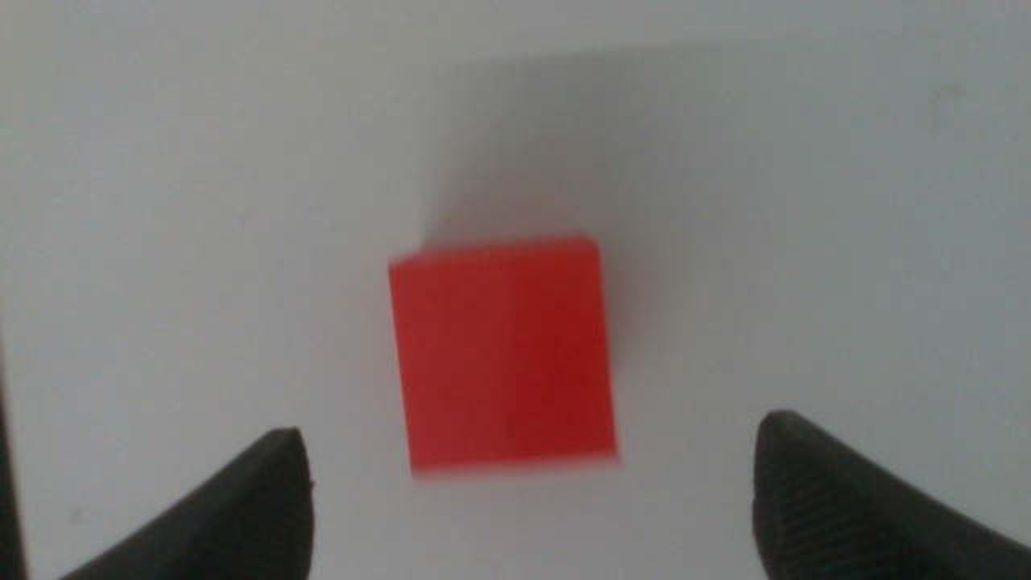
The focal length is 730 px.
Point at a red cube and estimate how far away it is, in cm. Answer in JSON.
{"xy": [500, 306], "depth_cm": 16.6}
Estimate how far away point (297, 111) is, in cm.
21.5
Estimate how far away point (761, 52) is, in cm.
21.2
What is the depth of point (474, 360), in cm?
16.7
